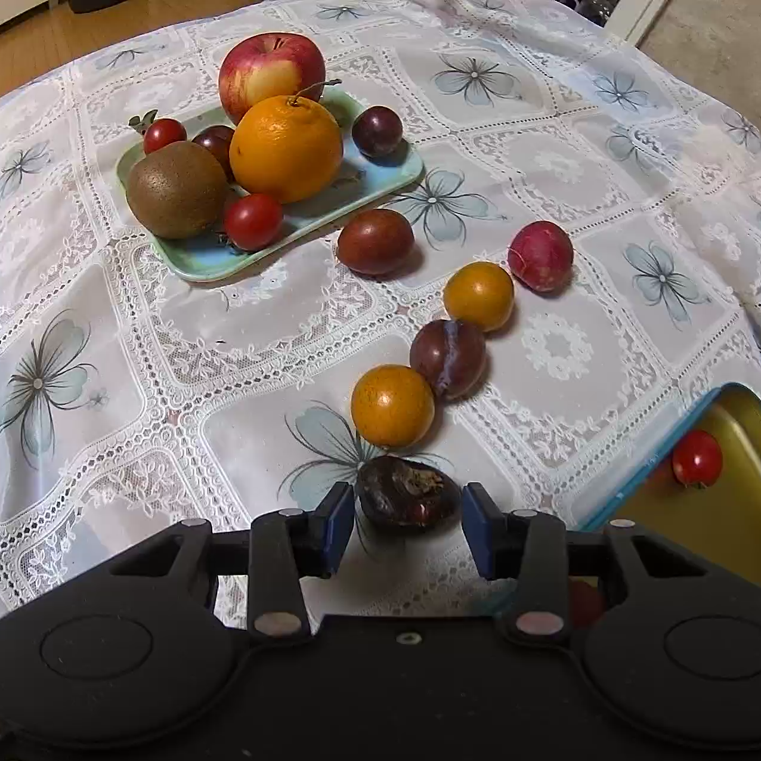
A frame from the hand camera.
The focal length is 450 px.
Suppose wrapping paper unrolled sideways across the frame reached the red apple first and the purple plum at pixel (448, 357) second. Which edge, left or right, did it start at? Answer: left
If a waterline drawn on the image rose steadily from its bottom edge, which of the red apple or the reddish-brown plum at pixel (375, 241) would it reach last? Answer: the red apple
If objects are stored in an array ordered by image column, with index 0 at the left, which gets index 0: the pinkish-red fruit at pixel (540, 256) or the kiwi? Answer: the kiwi
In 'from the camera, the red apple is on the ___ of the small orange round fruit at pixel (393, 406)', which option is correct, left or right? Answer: left
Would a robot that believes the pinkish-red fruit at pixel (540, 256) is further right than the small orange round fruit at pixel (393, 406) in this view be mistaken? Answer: no
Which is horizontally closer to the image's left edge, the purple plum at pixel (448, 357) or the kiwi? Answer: the kiwi
